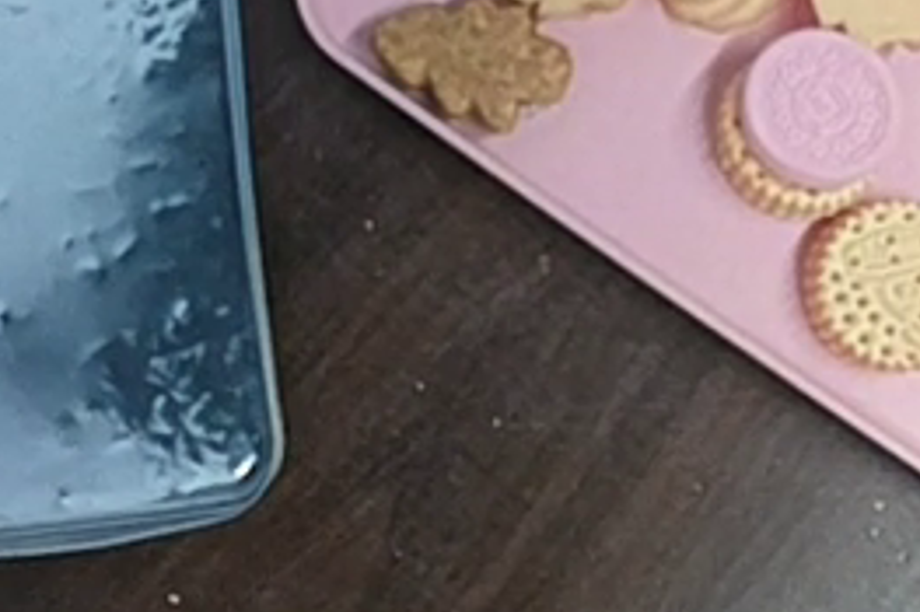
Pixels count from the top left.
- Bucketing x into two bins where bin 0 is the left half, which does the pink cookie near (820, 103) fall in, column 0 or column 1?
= column 1
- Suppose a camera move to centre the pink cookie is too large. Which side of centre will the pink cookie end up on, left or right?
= left
